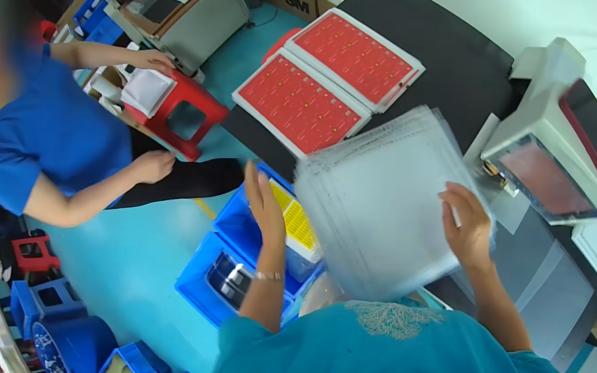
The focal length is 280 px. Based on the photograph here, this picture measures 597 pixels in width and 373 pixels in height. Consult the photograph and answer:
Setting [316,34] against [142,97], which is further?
[142,97]

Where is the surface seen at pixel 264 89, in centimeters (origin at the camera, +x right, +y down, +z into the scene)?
(-8.7, -23.6, 65.1)

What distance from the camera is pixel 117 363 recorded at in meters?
1.120

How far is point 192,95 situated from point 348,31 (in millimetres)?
832

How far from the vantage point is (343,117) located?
60.5 centimetres

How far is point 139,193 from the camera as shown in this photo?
810 millimetres

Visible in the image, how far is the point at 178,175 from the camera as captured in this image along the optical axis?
107.8 centimetres

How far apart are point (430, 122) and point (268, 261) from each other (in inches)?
16.30

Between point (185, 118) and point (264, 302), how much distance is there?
151.5 centimetres

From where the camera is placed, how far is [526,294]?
0.510m

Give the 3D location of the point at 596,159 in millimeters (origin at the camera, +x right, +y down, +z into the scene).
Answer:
(382, -38, 201)

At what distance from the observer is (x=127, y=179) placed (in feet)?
2.066

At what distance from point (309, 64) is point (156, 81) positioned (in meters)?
0.782

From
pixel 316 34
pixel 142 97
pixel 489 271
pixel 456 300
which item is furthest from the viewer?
pixel 142 97

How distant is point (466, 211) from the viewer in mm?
370

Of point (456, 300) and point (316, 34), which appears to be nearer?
point (456, 300)

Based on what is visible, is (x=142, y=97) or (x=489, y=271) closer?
(x=489, y=271)

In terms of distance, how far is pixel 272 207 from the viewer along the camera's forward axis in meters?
0.490

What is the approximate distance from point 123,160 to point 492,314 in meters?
0.936

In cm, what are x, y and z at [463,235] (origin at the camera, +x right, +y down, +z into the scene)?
(24.7, 7.5, 36.4)

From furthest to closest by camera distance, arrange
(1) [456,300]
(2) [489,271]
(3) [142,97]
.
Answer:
(3) [142,97]
(1) [456,300]
(2) [489,271]

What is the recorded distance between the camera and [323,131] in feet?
1.993

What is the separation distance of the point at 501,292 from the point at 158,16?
4.476ft
